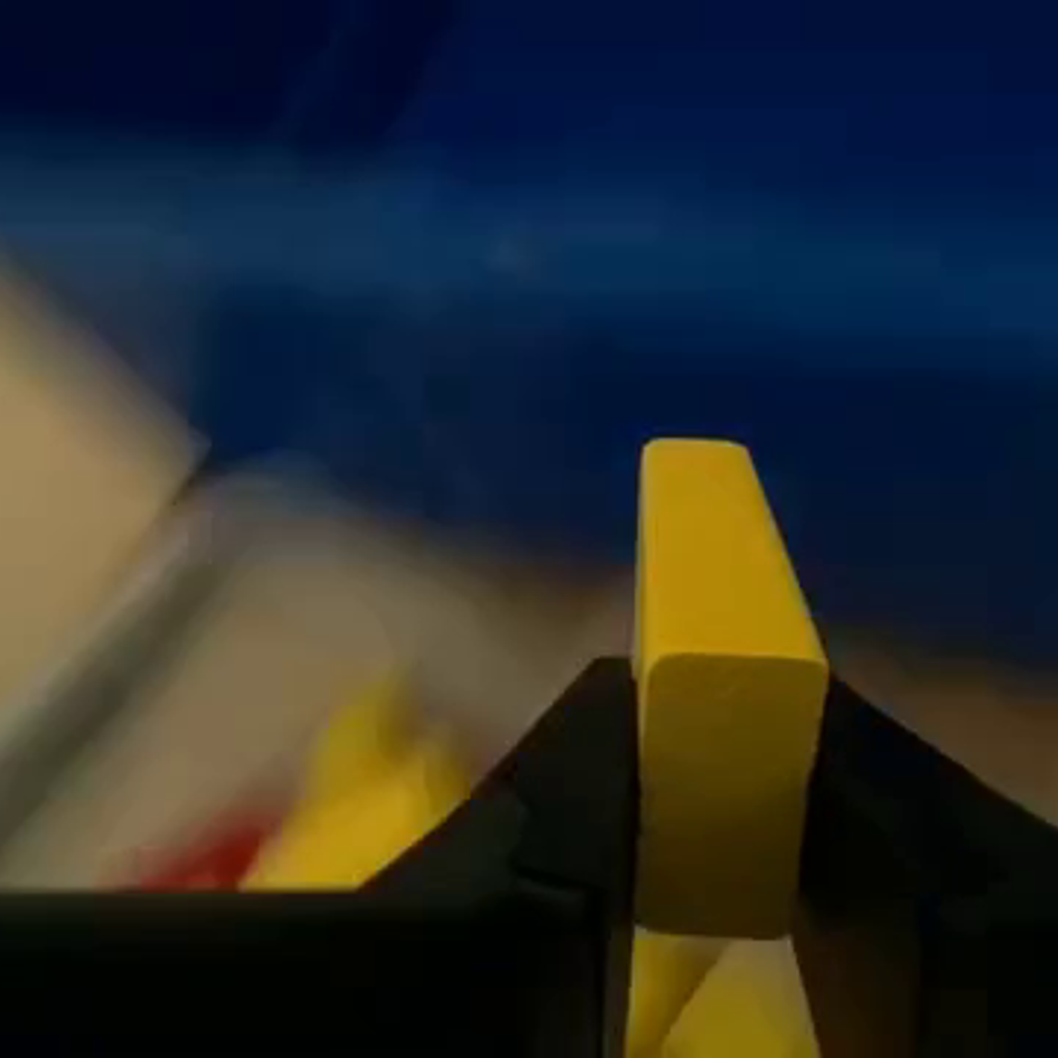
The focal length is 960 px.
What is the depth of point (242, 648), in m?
0.42
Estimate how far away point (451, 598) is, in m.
0.40
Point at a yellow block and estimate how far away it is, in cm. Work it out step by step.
Position in the image: (733, 662)
Endpoints: (639, 689), (824, 689)
Apparent span = 824 - 639 = 185 px
Actual span: about 1.4 cm
Distance from the camera = focal length * actual span / apparent span = 960 * 1.4 / 185 = 7.3 cm
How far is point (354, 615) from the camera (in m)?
0.41
